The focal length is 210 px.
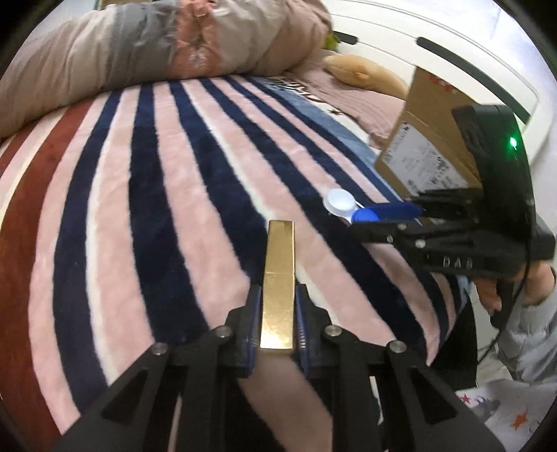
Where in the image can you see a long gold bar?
(278, 278)

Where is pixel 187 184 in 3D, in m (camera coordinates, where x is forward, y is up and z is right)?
(0.165, 0.043, -0.076)

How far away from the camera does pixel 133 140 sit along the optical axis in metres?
0.187

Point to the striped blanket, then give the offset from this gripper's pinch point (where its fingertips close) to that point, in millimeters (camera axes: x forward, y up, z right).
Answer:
(156, 173), offset (33, 90, -108)

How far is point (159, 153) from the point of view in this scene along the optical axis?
182 mm

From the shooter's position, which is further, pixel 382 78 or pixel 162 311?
pixel 382 78

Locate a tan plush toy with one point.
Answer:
(365,73)

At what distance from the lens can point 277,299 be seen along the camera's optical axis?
109 mm

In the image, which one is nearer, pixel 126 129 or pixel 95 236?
pixel 95 236

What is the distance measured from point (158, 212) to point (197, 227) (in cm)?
3.4

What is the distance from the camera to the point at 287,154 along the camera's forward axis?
23.6 centimetres

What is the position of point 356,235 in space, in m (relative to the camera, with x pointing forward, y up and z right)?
(0.170, 0.000, 0.066)

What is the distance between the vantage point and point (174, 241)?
0.431ft

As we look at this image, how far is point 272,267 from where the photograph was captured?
12.3 cm

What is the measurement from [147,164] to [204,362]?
0.184 meters

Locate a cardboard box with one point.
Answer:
(424, 153)

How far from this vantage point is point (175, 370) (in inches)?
2.41

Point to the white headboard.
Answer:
[452, 63]

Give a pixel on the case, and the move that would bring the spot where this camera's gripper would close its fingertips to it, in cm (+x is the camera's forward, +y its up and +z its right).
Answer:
[347,206], offset (5.3, 6.1, 6.3)

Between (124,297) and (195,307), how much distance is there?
45mm

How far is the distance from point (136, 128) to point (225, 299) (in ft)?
0.813

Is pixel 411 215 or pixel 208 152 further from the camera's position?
pixel 208 152

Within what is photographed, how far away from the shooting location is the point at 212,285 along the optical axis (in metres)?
0.121
